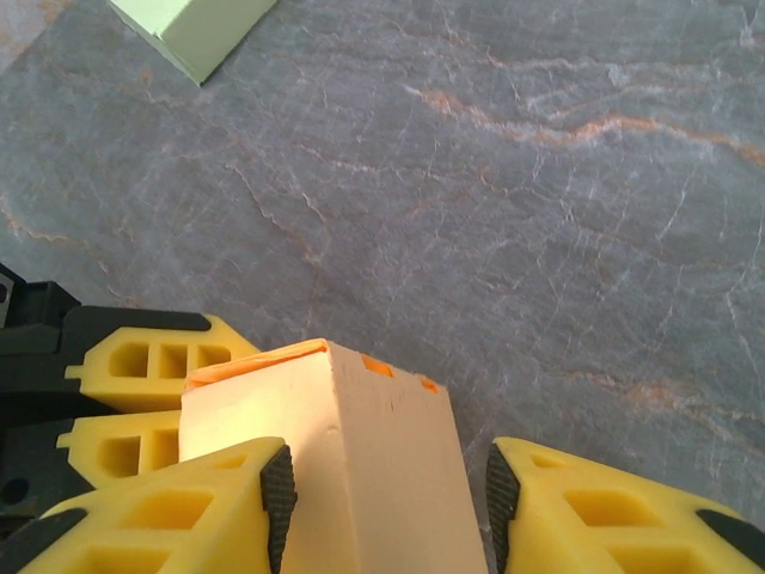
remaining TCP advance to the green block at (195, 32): 26 centimetres
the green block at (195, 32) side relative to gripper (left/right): left
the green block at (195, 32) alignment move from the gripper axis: left 12 centimetres; up 9 centimetres
